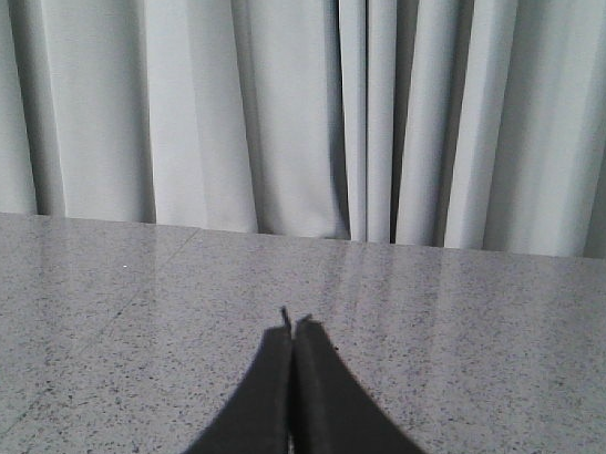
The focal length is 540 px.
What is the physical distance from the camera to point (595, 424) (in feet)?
1.132

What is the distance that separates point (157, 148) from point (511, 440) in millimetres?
513

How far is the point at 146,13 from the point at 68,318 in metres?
0.370

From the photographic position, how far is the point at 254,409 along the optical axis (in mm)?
81

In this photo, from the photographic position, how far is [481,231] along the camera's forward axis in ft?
2.211

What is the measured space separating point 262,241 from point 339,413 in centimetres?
56.5

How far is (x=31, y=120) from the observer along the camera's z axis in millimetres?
694

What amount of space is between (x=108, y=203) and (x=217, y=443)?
2.220 ft

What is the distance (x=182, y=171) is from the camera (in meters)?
0.676

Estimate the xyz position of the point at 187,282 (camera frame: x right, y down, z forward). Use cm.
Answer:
(-11.2, 5.4, 52.4)

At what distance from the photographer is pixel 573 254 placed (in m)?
0.652

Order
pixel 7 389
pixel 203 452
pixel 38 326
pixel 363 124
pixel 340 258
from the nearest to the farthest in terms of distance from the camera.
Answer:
pixel 203 452 < pixel 7 389 < pixel 38 326 < pixel 340 258 < pixel 363 124

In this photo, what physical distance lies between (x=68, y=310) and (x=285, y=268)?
21.2 cm

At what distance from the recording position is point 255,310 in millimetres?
474

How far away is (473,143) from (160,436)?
0.468 m

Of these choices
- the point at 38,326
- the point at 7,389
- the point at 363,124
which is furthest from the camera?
the point at 363,124

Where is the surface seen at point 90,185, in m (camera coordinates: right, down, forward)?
(-0.273, -0.053, 0.695)

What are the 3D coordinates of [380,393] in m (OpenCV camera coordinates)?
(0.052, 0.111, 0.365)

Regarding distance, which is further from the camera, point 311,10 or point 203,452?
point 311,10

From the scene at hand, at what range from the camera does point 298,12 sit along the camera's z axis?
621 mm

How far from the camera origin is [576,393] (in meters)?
0.376

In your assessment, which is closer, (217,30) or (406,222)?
(217,30)

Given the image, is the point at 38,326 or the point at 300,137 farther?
the point at 300,137
